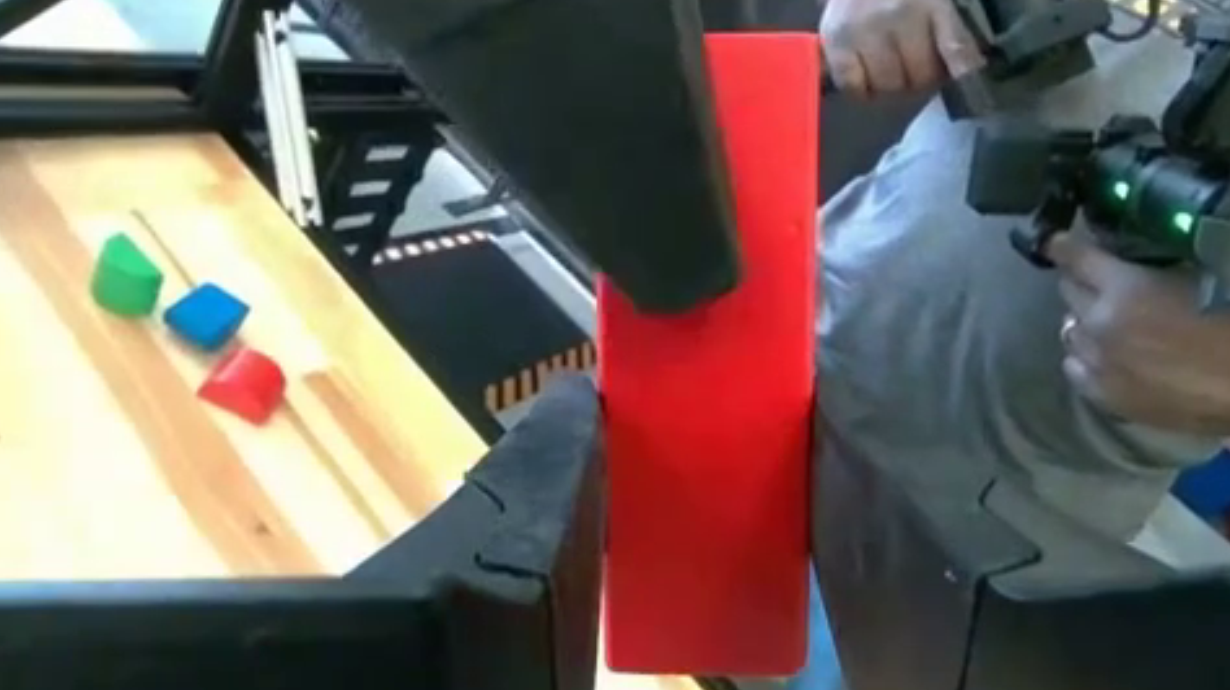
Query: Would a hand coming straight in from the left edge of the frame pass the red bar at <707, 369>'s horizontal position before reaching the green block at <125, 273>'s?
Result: no
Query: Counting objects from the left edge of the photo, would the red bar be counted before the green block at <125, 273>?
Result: no
